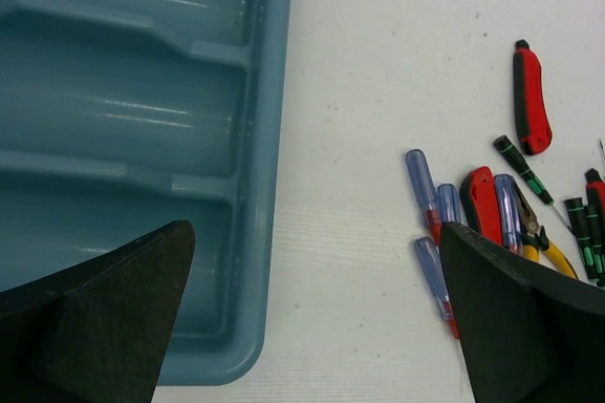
(1) Hit the tray at column 141, row 36 from its right side, as seen in the image: would it move toward the picture's middle?
Solution: no
(2) When listing objects in order starting from the image's right edge, does the sharp blue screwdriver at column 425, row 247 come after or before the gripper?
Solution: before
